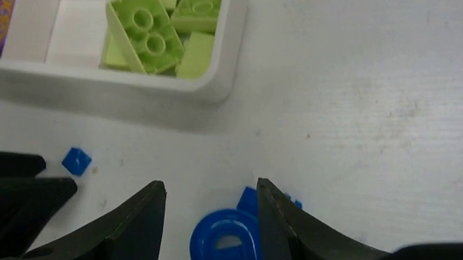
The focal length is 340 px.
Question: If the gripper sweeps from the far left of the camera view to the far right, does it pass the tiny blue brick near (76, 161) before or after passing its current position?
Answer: Before

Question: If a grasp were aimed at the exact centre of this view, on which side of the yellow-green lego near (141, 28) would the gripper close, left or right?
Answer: Right

